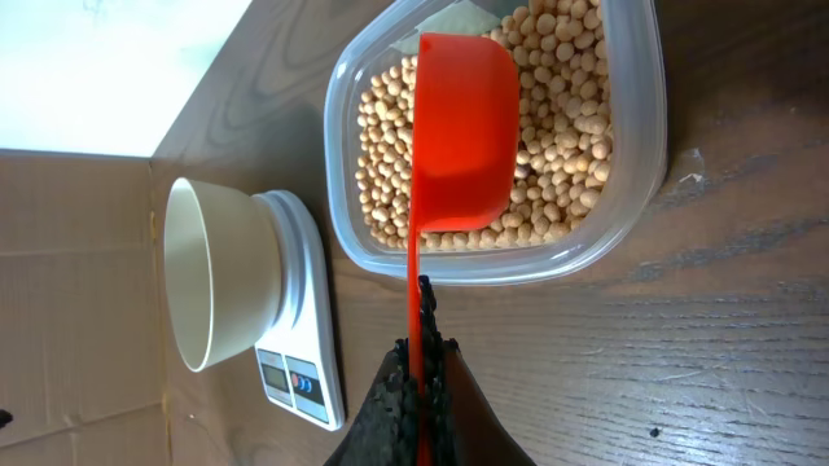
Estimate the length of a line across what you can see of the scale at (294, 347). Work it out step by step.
Actual size ~ 21.9 cm
Edge pixels: (275, 190), (304, 418)
Size in pixels = sqrt((304 - 275)**2 + (418 - 190)**2) = 230 px
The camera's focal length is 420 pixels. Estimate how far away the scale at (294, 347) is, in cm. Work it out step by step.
Depth = focal length * actual size / size in pixels = 420 * 21.9 / 230 = 40.0 cm
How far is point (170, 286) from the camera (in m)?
0.424
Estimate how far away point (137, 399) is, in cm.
98.3
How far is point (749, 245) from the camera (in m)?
0.149
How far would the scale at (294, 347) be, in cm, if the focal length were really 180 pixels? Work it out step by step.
Depth = focal length * actual size / size in pixels = 180 * 21.9 / 230 = 17.1 cm
